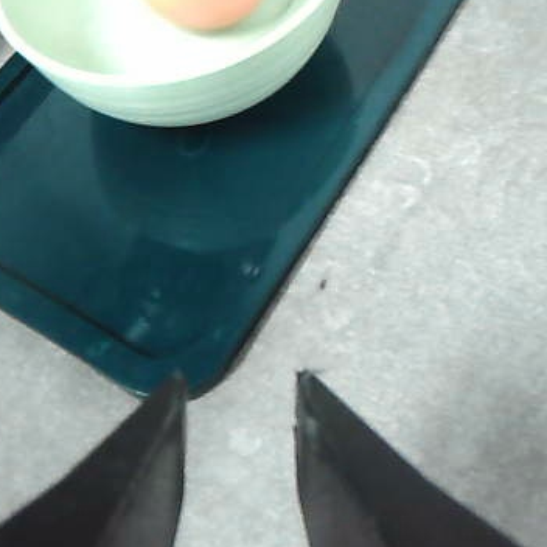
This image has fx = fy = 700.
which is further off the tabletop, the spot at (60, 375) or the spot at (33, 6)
The spot at (33, 6) is higher.
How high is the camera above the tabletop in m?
It's 0.227 metres up.
